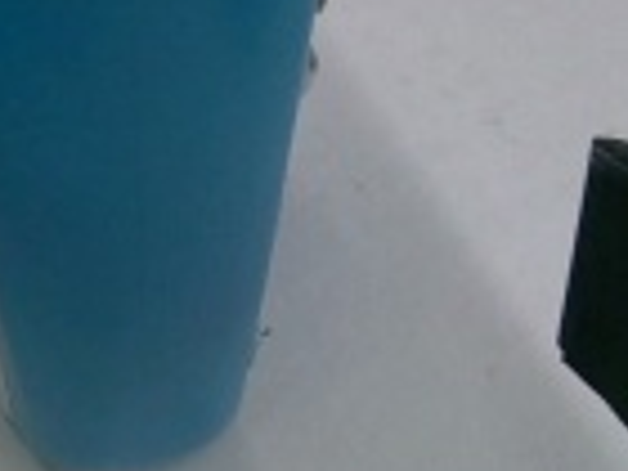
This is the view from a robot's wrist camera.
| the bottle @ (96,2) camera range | 7 cm |
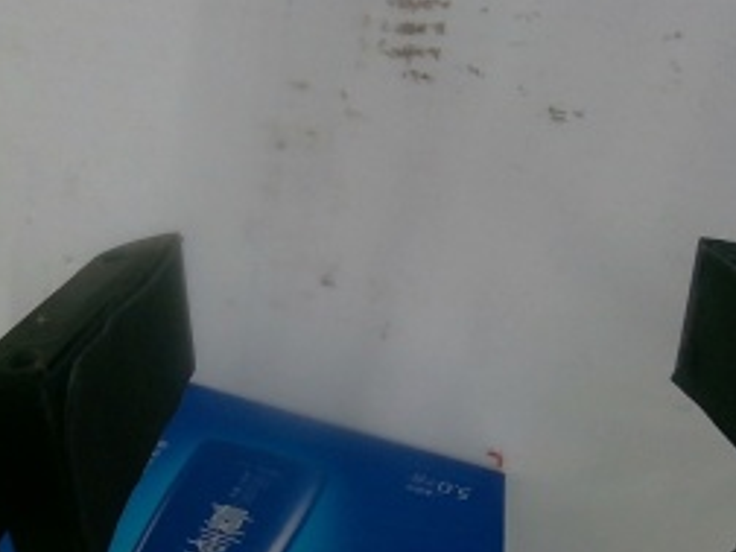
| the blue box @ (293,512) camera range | 29 cm |
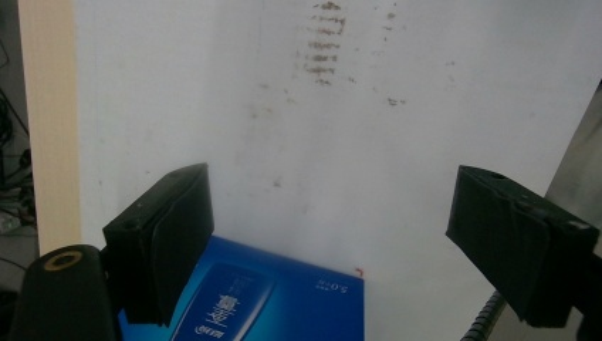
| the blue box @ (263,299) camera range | 28 cm |
